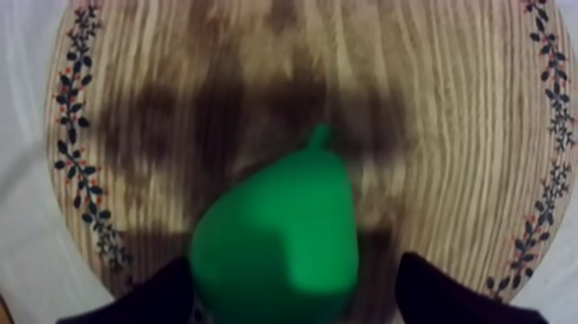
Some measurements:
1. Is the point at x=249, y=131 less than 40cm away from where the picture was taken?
yes
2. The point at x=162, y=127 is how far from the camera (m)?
I'd estimate 0.162m.
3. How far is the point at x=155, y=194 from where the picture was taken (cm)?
Around 16.5cm.
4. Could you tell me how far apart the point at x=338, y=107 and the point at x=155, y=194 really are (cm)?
Around 10.4cm.
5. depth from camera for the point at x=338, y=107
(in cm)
Close to 15.6cm.
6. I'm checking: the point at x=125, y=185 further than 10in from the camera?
no
